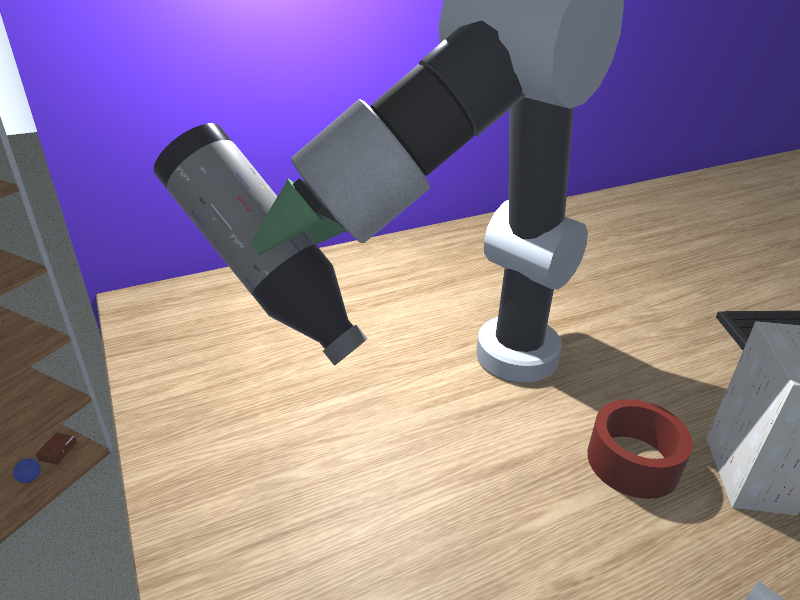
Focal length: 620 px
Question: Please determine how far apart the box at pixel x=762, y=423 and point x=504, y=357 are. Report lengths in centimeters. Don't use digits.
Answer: Twenty-nine centimetres.

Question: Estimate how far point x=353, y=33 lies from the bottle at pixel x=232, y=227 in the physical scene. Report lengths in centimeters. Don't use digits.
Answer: Sixty centimetres.

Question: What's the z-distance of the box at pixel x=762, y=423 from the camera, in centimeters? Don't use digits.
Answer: Fifty-nine centimetres.

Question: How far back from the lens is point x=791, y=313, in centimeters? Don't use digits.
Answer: Ninety-one centimetres.

